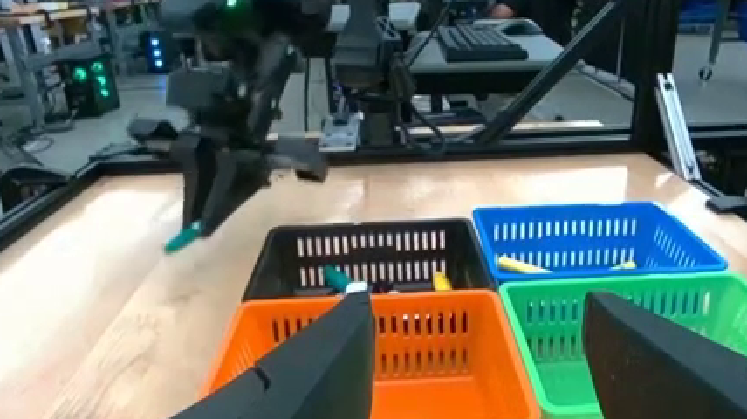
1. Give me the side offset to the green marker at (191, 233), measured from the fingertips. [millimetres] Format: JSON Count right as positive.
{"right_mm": -210}
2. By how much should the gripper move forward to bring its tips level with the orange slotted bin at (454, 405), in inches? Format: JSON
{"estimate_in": 6.9}
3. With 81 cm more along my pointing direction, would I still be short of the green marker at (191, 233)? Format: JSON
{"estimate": false}
